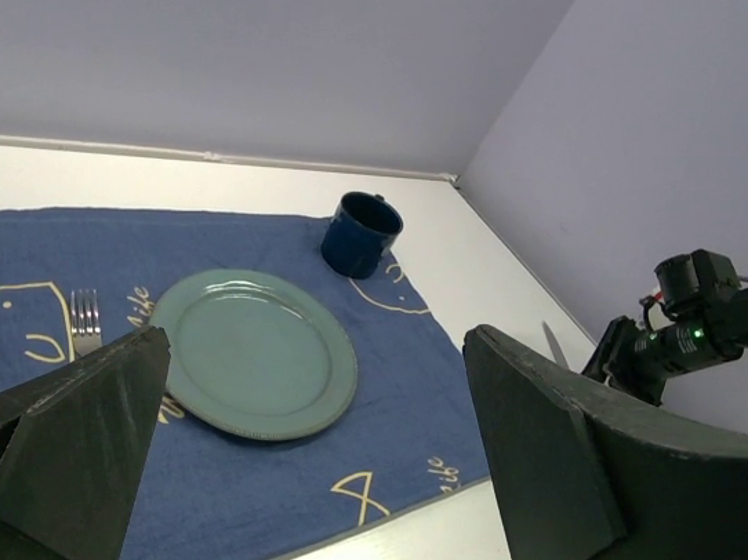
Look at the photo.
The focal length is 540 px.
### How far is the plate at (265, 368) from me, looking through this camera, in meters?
It's 0.547 m away.

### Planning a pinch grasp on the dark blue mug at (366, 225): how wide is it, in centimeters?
About 8.0 cm.

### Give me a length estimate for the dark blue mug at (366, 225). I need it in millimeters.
Approximately 120 mm.

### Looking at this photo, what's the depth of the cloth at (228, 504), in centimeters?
Around 43.5 cm.

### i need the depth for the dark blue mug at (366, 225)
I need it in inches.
The camera is 29.0 in from the dark blue mug at (366, 225).

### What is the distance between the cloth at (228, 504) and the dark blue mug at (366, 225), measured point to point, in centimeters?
They're about 41.4 cm apart.

